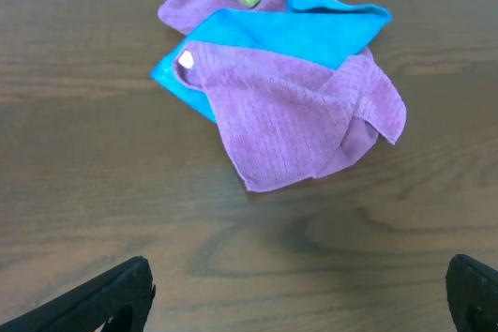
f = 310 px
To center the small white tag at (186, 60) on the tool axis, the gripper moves 13 centimeters left and 4 centimeters up.
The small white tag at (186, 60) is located 34 centimeters from the end effector's fingertips.
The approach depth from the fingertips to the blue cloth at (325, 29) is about 35 centimeters.
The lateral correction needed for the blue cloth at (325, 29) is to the right.
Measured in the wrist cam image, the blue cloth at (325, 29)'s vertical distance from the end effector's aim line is 7 centimeters up.
